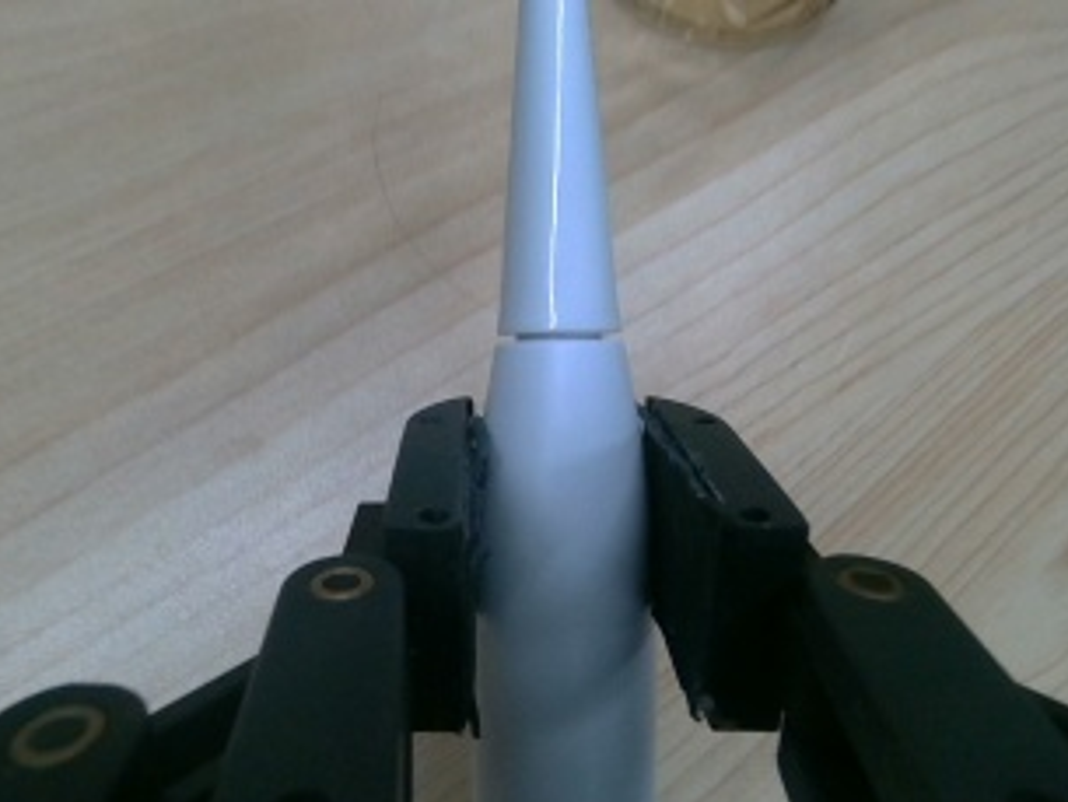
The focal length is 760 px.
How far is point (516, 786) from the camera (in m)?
0.093
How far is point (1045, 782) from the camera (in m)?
0.048
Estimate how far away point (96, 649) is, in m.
0.136
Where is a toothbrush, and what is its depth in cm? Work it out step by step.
Position in the image: (565, 779)
Edge pixels: (488, 420), (639, 420)
Size in pixels = 639 - 488 = 151 px
Real size ≈ 1.9 cm
Depth = focal length · real size / size in pixels = 760 · 1.9 / 151 = 9.6 cm
